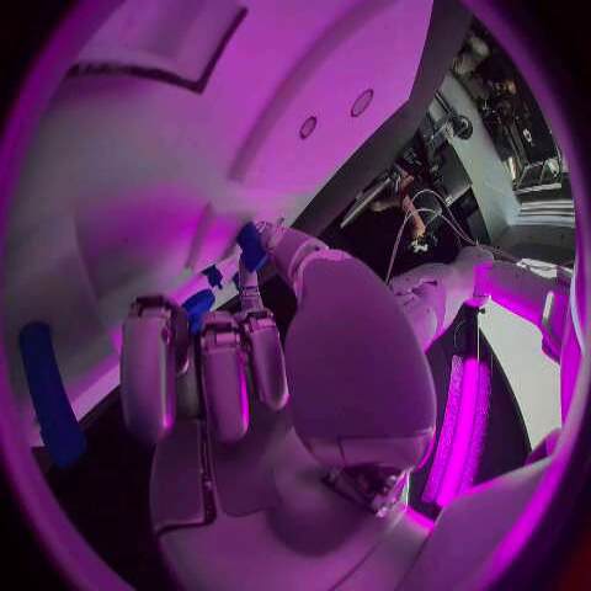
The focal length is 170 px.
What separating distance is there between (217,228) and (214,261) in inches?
1.33

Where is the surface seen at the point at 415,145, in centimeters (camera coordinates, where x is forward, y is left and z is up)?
(37.0, -41.2, 39.7)

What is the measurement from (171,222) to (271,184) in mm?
68

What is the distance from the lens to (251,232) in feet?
0.398

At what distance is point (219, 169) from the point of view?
70mm

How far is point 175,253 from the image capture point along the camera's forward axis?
0.090 metres

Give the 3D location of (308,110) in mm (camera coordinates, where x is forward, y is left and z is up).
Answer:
(65, -9, 76)

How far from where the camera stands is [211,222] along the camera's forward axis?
0.090 metres

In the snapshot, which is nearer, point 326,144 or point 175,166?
point 175,166

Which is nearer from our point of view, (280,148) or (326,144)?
(280,148)

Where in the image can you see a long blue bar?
(48, 392)

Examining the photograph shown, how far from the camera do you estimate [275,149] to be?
0.077m

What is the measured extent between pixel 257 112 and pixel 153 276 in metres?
0.097

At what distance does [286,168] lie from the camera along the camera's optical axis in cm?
10.0

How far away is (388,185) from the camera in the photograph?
1.143 metres

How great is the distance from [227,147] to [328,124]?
0.224ft

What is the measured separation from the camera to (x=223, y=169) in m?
0.071

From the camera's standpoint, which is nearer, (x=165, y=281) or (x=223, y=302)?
(x=165, y=281)
